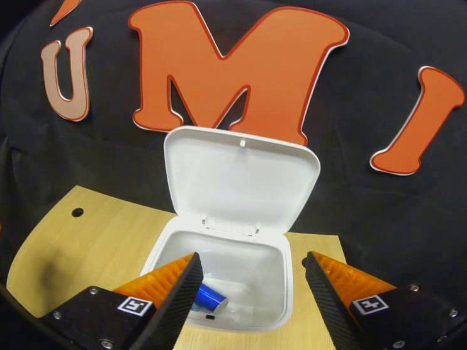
depth of the lid
(in cm) No need to be exact. Say it as you would aloud. twenty-five centimetres
Judging by the image, how wide do you think the lid is, in cm? No need to be exact. Say it as you would aloud. nineteen centimetres
